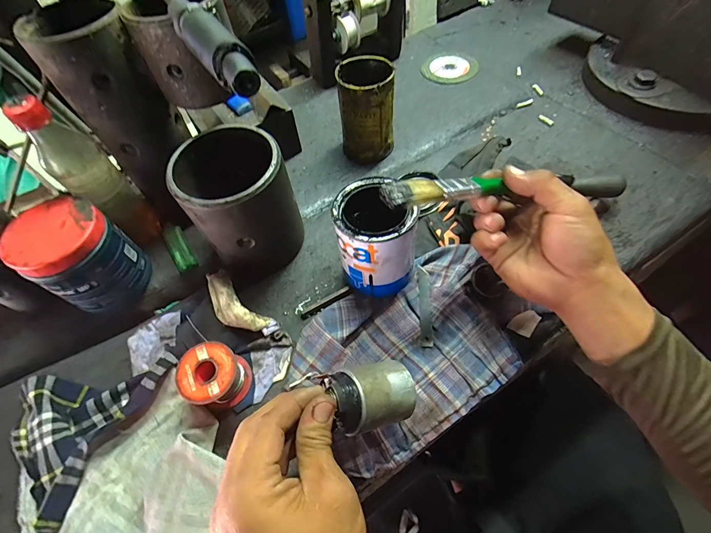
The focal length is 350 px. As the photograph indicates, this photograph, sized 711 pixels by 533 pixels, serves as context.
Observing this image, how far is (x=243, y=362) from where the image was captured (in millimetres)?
366

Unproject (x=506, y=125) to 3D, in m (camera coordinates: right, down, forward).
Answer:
(0.234, -0.218, 0.539)

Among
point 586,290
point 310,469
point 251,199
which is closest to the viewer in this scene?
point 310,469

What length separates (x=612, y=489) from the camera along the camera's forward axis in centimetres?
44.3

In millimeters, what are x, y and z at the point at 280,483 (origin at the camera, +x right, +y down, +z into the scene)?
(-43, 125, 200)

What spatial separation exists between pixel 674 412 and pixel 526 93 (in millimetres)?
509

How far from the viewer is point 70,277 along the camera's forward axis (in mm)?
351

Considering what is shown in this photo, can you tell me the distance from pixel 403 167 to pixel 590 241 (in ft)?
0.96

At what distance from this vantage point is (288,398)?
0.784 feet

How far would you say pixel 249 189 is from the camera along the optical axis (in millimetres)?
317

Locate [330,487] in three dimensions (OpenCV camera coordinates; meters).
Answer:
(-0.015, 0.130, 0.205)

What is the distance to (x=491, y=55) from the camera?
63.7cm

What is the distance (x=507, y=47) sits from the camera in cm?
65.1

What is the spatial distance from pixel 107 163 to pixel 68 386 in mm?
243

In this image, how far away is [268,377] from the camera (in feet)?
1.18

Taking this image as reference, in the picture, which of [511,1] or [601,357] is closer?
[601,357]

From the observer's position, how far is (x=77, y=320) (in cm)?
41.0

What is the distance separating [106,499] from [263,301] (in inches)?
8.88

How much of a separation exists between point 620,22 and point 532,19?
245mm

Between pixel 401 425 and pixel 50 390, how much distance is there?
353mm

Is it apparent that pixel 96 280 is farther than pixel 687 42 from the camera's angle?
No

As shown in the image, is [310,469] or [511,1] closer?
[310,469]

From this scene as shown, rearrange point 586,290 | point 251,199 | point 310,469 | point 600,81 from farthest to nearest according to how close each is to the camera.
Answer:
point 600,81, point 251,199, point 586,290, point 310,469
